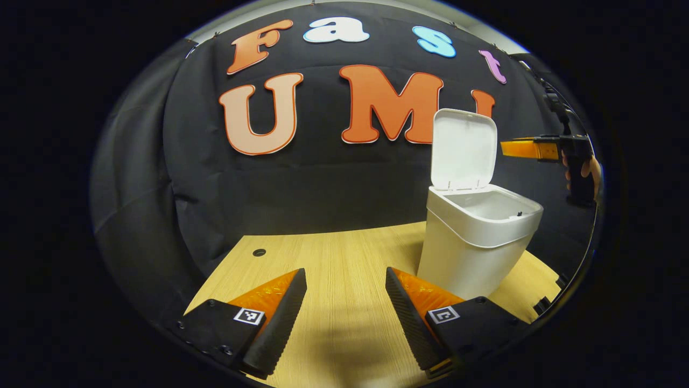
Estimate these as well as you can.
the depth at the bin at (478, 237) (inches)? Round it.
about 7 inches
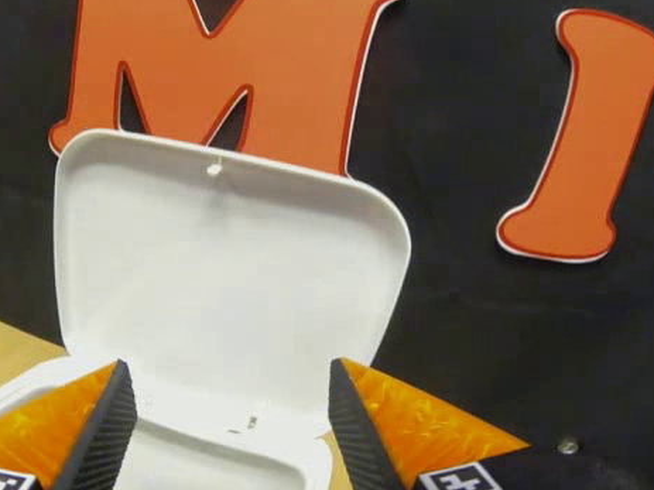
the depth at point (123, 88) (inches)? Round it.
about 16 inches
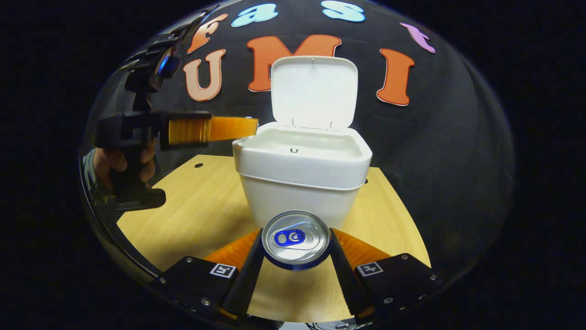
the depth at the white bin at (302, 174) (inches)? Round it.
about 7 inches
